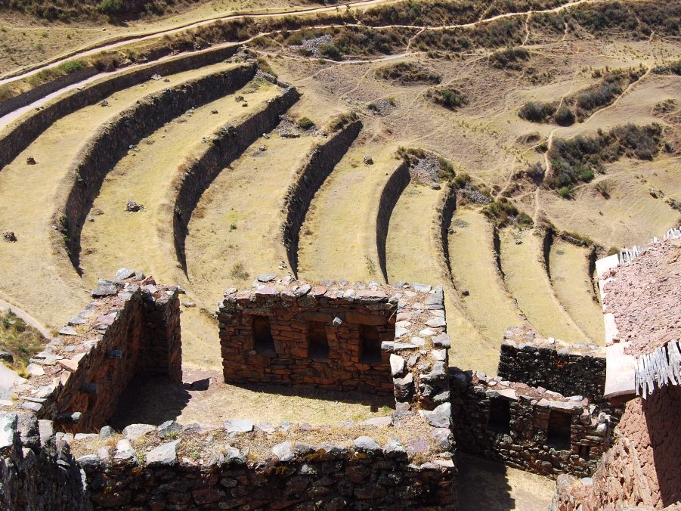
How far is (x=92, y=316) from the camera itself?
520 inches

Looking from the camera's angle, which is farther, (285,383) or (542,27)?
(542,27)

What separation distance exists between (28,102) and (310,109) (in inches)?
635

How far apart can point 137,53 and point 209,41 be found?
6.79m

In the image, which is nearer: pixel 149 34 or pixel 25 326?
pixel 25 326

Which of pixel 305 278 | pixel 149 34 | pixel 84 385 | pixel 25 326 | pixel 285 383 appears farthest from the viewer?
pixel 149 34

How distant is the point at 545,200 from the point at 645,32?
30302 mm

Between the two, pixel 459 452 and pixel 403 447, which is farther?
pixel 459 452

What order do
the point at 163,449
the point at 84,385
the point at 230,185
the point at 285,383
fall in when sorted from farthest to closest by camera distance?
the point at 230,185 → the point at 285,383 → the point at 84,385 → the point at 163,449

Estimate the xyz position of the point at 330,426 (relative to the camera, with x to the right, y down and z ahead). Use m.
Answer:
(-0.12, 2.17, 9.88)

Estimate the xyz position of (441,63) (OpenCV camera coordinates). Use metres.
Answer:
(7.64, -14.55, 58.71)

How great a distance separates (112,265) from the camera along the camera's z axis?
27.9 m

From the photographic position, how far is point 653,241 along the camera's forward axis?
33.7 ft

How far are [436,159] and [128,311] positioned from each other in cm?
3499

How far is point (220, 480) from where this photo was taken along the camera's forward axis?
9384mm

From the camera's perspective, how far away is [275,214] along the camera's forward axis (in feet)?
111

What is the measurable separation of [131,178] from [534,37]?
4157 centimetres

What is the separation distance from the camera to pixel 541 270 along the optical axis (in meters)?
37.5

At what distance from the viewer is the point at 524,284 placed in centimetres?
3619

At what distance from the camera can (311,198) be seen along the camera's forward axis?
38787mm

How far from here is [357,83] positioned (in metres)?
54.3

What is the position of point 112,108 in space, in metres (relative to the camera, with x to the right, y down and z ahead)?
(-11.61, -7.52, 40.60)

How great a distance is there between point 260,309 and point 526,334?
553cm
